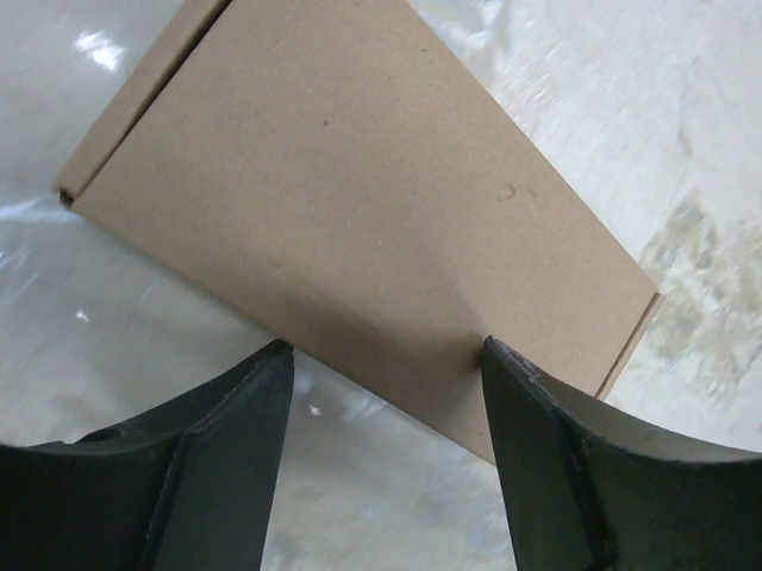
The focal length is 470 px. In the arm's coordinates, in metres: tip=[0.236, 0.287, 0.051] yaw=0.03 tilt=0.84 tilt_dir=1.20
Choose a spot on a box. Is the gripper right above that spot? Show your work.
Box: at (303, 155)
Going straight down, the gripper lands at: (386, 348)
Offset right in the image ~ -0.027 m
Offset up in the image ~ 0.057 m
Image right, in the arm's axes = (cos(yaw), sin(yaw)) = (cos(0.03), sin(0.03)) = (1.000, 0.030)
Image up, in the arm's axes = (-sin(yaw), cos(yaw)) = (-0.030, 1.000)
Move = offset right * image right + offset up * image up = -0.027 * (1.000, 0.030) + 0.057 * (-0.030, 1.000) = (-0.029, 0.056) m
New position = tip + move = (0.236, 0.287) + (-0.029, 0.056) = (0.207, 0.343) m
Length of the move = sqrt((-0.029)**2 + 0.056**2) = 0.063 m
Lined up (within 0.02 m)? 0.063 >= 0.02, so no
